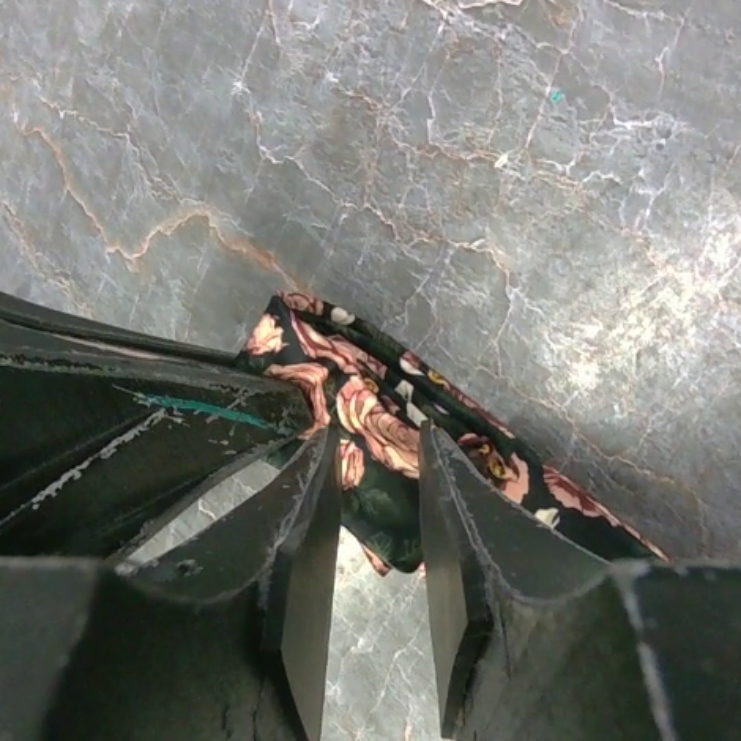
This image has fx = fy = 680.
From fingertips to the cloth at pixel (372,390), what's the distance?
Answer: 19 millimetres
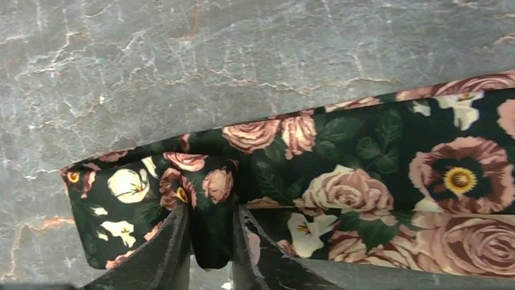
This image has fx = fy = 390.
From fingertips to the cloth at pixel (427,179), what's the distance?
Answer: 75 millimetres
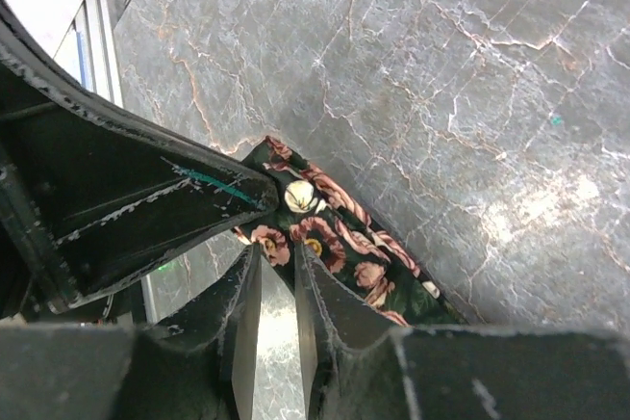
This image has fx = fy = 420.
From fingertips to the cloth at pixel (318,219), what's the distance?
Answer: 22 millimetres
